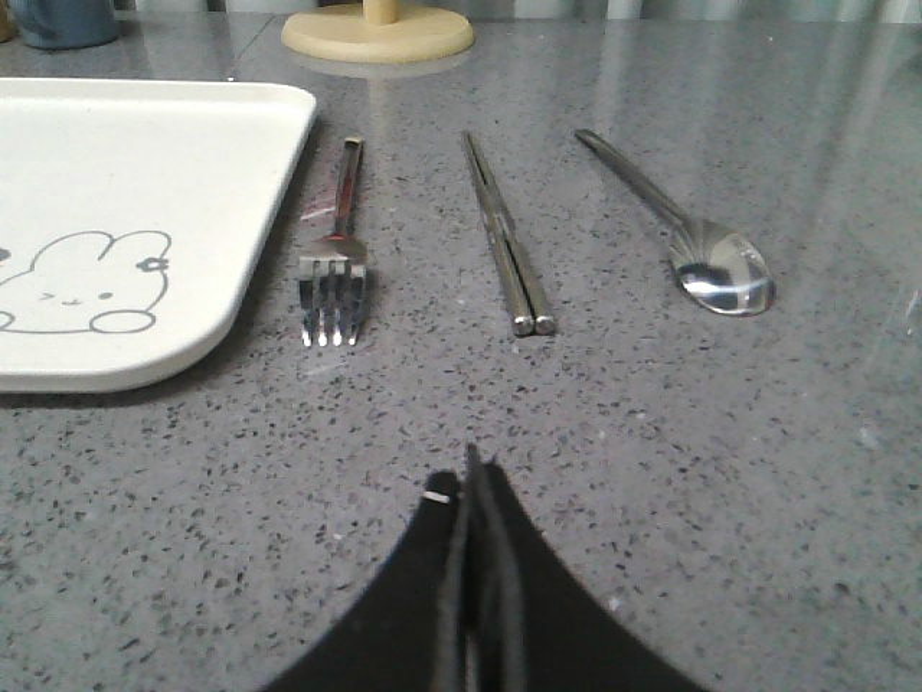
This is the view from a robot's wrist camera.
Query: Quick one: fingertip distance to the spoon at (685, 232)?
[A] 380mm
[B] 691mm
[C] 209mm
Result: C
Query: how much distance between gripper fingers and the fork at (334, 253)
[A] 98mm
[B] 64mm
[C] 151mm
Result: C
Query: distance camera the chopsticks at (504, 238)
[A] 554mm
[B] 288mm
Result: B
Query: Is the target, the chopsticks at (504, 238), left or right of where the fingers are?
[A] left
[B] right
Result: B
